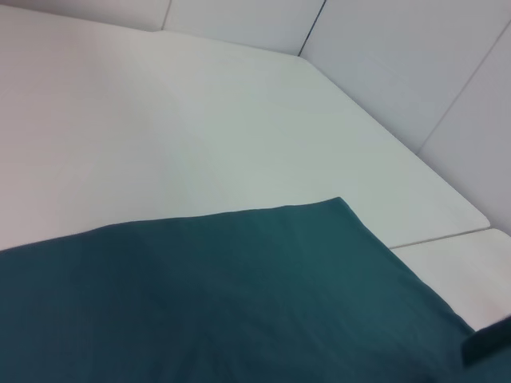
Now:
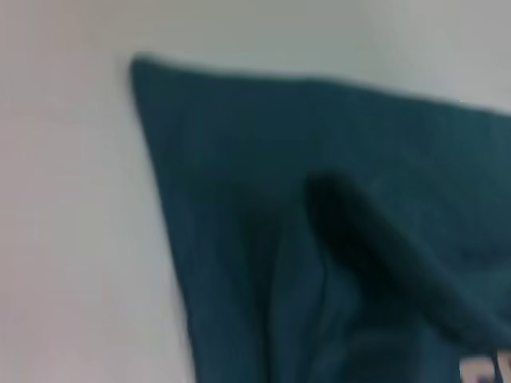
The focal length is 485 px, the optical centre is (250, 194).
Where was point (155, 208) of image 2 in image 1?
out of view
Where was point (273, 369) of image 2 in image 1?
out of view
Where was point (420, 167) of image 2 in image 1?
[235, 283]
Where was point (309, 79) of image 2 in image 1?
[107, 224]
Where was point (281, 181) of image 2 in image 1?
[85, 355]
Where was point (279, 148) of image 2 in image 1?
[79, 316]
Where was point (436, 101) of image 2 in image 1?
[240, 209]
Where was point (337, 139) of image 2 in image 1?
[145, 282]
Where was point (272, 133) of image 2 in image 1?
[69, 300]
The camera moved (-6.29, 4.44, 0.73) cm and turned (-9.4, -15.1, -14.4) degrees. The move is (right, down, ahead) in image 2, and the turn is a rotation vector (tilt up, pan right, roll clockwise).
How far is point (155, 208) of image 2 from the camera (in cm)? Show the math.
In image 1: out of view, so can't triangulate
Estimated depth ≈ 31.9 cm
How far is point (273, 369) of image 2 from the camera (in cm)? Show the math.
In image 1: out of view, so can't triangulate
Estimated depth ≈ 28.3 cm
